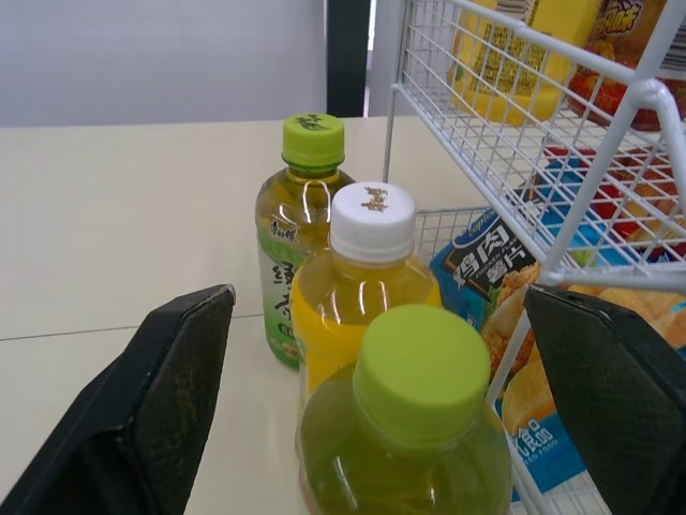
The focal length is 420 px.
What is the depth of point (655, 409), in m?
0.061
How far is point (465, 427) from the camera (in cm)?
8.3
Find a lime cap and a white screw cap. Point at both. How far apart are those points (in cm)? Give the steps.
Lime cap: at (422, 370), depth ≈ 7.8 cm
White screw cap: at (372, 214), depth ≈ 14.0 cm
Offset across the image ≈ 3.6 cm
Depth offset = 14.0 − 7.8 = 6.2 cm
Total distance = √(offset across the image² + depth offset²) = √(3.6² + 6.2²) = 7.2 cm
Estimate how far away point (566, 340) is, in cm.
8.5
